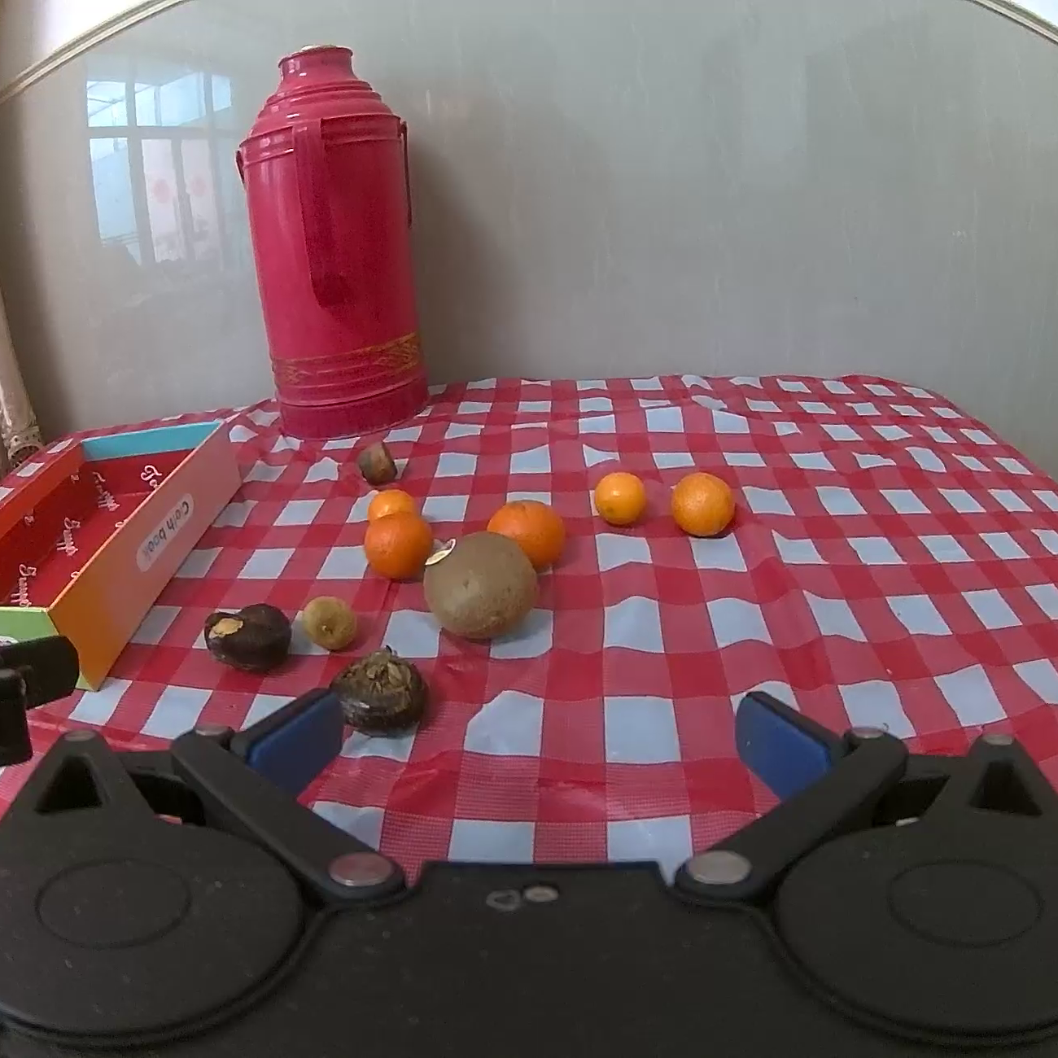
Measure the width of the brown fruit at pixel (483, 589) from the image.
Somewhere near 5.2 cm.
depth of the tall red thermos flask at pixel (324, 152)
Close to 36.1 cm.
